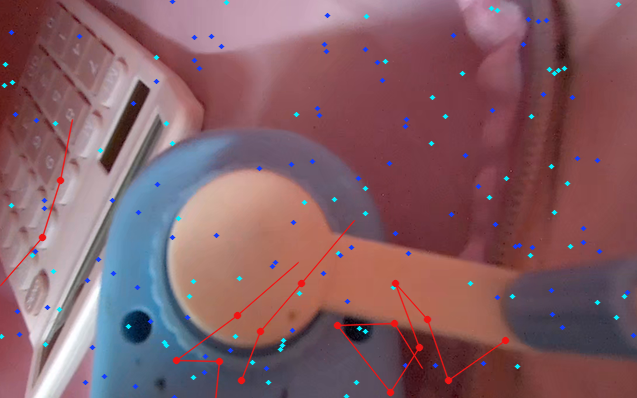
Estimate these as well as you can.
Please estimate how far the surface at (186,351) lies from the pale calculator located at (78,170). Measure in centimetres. 9
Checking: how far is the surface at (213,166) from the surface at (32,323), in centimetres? 10
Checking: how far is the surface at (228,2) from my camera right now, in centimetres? 10
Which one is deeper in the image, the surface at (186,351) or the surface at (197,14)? surface at (197,14)
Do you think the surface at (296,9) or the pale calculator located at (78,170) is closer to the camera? surface at (296,9)
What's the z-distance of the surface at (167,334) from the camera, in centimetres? 6
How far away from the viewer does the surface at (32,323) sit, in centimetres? 12
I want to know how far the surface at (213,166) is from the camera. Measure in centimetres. 7
